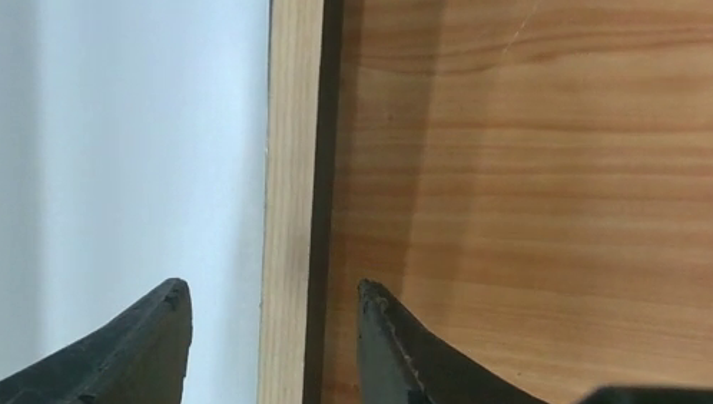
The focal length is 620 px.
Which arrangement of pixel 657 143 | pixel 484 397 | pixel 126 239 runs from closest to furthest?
pixel 484 397, pixel 657 143, pixel 126 239

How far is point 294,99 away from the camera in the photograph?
0.565ft

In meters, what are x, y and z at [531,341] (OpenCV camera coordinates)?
(0.057, 0.046, 0.207)

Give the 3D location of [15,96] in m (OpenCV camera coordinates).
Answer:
(-0.134, -0.042, 0.229)

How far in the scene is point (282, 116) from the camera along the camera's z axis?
0.173m

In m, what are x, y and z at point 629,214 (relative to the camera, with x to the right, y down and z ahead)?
(0.084, 0.004, 0.201)

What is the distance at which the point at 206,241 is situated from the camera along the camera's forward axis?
21.4 cm

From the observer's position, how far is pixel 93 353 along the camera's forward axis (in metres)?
0.093

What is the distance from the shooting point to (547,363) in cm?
20.6

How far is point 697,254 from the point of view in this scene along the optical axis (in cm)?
19.6

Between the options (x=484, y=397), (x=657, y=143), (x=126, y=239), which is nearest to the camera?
(x=484, y=397)

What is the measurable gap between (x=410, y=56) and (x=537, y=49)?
4.1cm

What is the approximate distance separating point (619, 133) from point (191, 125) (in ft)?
0.461

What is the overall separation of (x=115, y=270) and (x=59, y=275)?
2.7 centimetres

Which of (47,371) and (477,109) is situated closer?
(47,371)

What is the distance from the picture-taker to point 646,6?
0.200 m

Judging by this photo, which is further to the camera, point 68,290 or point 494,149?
point 68,290

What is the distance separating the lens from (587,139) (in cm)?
20.3

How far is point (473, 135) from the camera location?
211 millimetres

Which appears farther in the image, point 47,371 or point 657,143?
point 657,143

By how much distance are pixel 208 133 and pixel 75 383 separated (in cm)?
14.1

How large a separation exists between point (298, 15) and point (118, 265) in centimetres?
12.0
